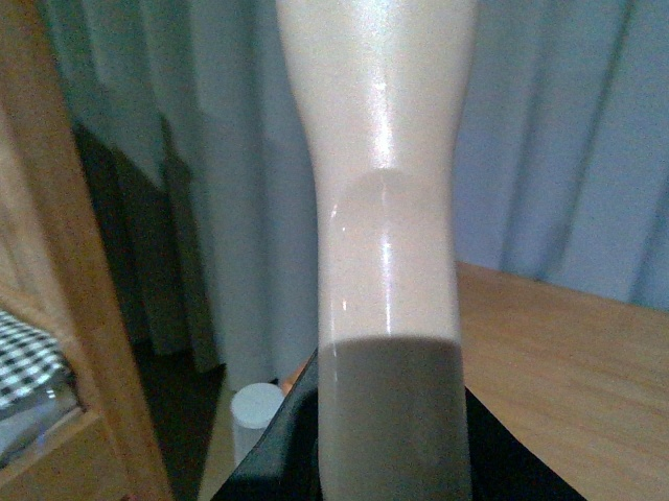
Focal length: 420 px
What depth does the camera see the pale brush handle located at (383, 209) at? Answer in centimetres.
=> Depth: 7 cm.
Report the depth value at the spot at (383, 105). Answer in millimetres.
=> Looks like 73 mm.
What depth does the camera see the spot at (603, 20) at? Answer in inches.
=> Its depth is about 19 in.
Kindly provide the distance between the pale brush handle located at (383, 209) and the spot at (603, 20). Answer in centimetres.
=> Approximately 58 cm.
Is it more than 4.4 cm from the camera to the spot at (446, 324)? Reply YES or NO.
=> YES
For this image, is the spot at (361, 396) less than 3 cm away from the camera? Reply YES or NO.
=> NO
